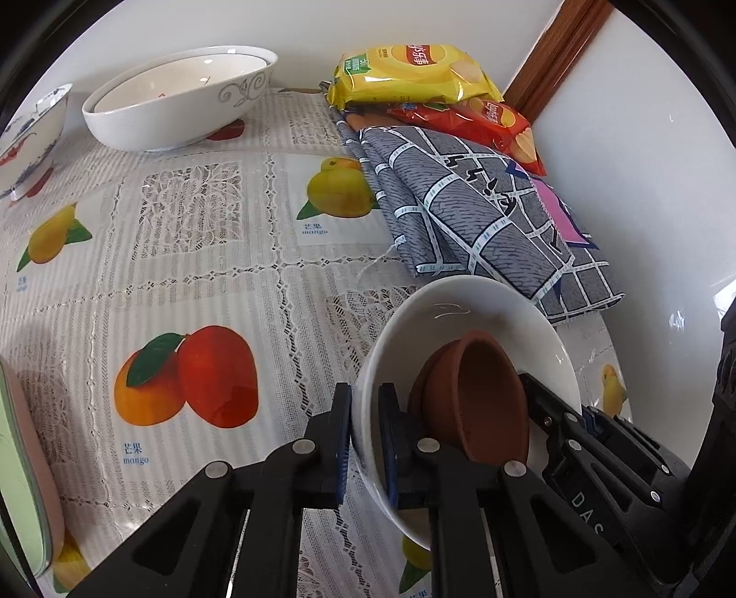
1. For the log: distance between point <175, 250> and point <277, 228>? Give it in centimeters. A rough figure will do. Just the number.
7
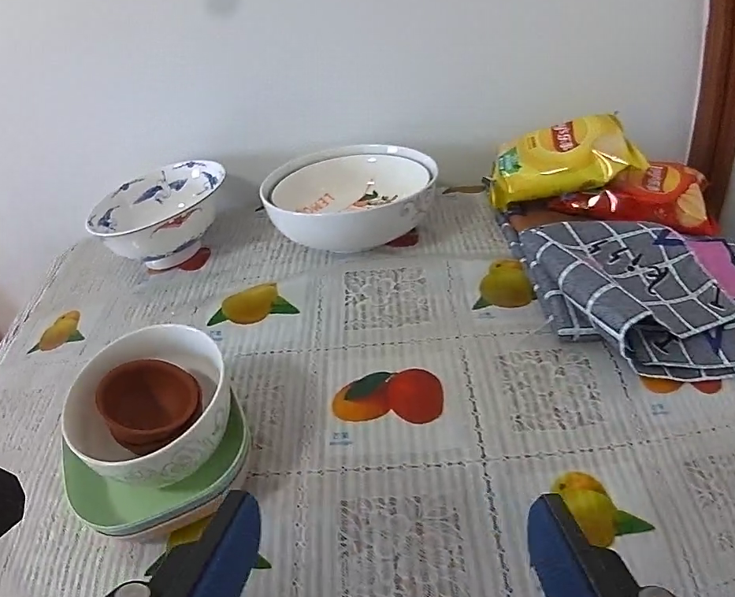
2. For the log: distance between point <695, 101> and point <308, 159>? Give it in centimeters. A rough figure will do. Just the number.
57
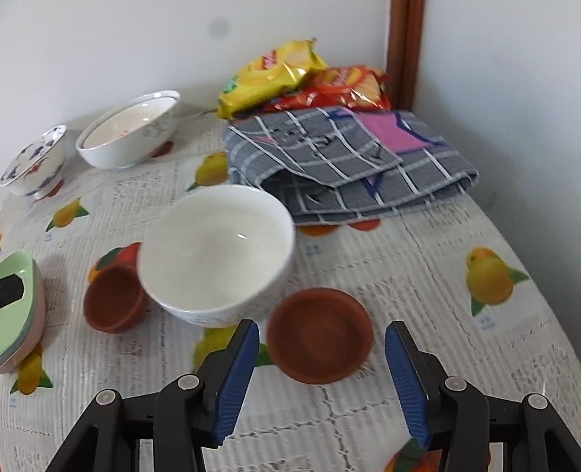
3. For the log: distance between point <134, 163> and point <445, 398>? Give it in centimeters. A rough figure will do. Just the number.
47
